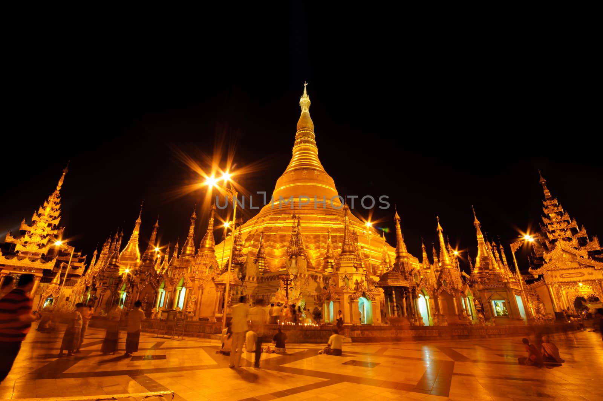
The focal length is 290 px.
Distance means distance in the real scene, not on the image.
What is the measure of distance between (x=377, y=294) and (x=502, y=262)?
81.4ft

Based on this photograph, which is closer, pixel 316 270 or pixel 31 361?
pixel 31 361

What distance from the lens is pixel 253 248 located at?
29.0 meters

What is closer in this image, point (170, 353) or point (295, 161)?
point (170, 353)

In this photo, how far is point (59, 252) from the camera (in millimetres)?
50500

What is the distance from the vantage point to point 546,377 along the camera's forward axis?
562 cm

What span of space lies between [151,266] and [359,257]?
2069 centimetres

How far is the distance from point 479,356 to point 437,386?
4.86 m

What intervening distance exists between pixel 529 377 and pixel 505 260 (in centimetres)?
3336

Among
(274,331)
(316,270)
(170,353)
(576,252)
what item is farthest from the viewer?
(576,252)

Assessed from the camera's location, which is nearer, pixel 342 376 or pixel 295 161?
pixel 342 376

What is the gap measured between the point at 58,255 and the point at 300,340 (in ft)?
189

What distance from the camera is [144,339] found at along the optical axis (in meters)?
11.6

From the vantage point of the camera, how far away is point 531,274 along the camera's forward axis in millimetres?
42062

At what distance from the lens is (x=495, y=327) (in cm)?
1662

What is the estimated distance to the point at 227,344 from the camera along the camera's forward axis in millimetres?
8141

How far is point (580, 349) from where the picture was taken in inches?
416

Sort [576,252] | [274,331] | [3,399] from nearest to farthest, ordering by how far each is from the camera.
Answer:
[3,399] → [274,331] → [576,252]

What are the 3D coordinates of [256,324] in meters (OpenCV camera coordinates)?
(-1.08, 2.94, 6.80)

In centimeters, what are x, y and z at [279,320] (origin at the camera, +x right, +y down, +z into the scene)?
(-102, 556, 1324)

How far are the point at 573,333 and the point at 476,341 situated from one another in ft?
45.6

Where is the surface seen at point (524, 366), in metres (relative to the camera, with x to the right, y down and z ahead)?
(5.29, 3.95, 6.81)

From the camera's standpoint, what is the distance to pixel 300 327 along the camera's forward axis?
12078 millimetres
